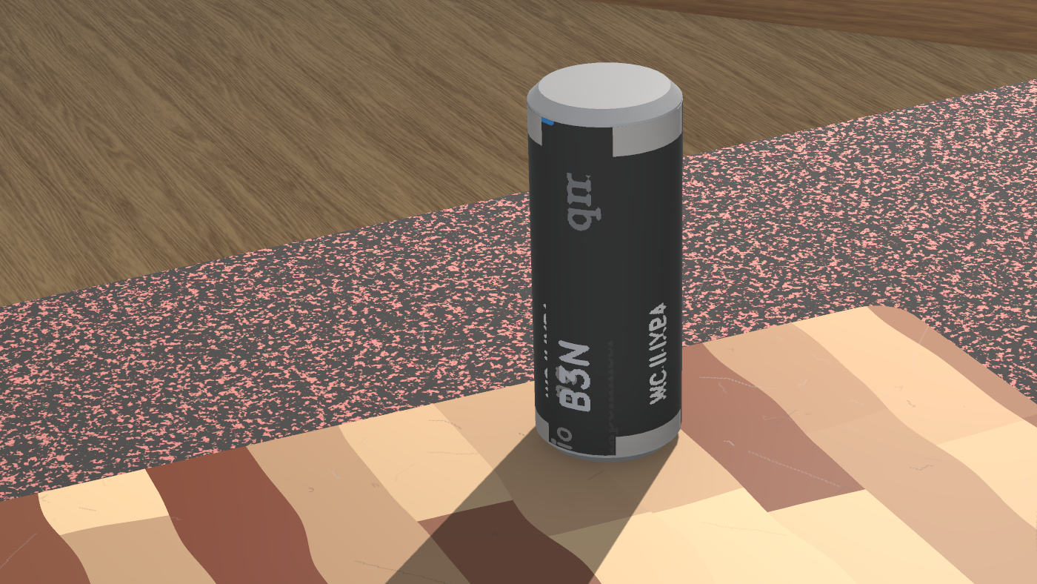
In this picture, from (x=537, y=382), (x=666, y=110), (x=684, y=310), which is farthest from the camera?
(x=684, y=310)

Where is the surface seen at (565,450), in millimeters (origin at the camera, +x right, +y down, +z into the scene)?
(17, 56, 841)

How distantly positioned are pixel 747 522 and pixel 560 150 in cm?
14.1

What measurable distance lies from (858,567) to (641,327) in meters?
0.112

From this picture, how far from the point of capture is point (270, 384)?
90.8cm

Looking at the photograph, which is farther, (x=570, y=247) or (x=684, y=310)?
(x=684, y=310)

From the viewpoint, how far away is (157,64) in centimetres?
402.2

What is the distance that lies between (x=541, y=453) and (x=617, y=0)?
11.313 ft

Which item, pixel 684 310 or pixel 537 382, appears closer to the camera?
pixel 537 382

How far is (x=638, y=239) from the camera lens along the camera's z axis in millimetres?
802

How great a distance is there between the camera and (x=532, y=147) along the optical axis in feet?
2.639

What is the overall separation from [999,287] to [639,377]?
21.4 cm

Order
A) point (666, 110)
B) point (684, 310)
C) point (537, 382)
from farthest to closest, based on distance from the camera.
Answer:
point (684, 310) → point (537, 382) → point (666, 110)

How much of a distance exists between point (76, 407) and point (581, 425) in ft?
0.654

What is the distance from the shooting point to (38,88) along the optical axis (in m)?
3.932

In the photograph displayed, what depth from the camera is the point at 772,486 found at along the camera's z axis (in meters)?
0.823

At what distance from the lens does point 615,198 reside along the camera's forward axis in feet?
2.602

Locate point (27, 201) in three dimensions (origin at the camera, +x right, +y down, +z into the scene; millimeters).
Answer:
(-725, -134, 3499)

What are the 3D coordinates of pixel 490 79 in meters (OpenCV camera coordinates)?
(-0.046, -0.351, 3.914)

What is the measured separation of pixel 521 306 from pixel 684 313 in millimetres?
67

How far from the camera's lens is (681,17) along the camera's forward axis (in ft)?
13.692

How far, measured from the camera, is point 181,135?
3.721 m
